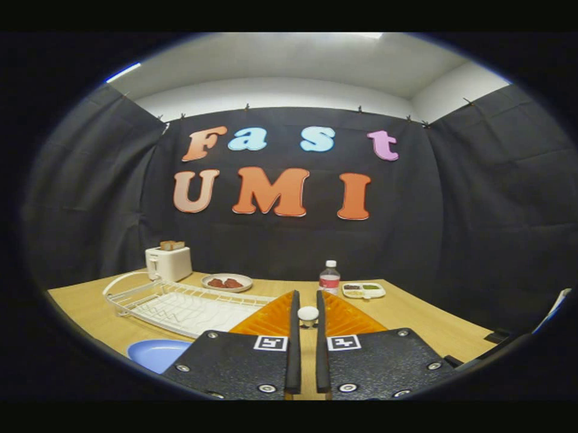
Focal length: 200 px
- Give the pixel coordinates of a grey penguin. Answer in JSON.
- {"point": null}
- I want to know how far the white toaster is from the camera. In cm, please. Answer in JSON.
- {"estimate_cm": 66.3}
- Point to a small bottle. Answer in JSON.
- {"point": [329, 277]}
